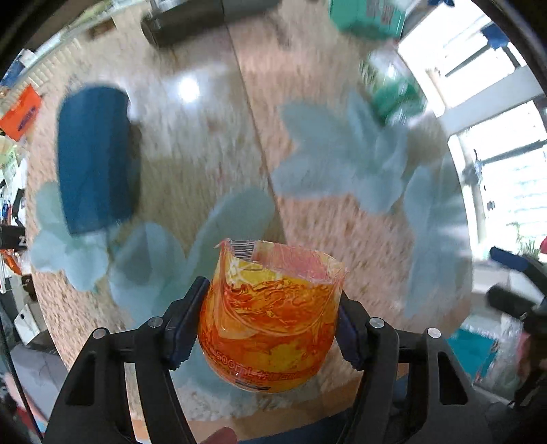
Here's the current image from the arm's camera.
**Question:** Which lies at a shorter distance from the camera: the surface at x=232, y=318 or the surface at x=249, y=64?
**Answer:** The surface at x=232, y=318

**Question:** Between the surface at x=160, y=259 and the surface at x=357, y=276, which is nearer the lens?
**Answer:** The surface at x=160, y=259

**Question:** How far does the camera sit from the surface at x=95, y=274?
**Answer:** ~0.130m

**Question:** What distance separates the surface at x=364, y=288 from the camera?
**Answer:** ~0.168m

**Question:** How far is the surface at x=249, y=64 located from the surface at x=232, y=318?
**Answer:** ~0.215m

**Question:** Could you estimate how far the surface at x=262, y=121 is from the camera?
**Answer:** ~0.161m

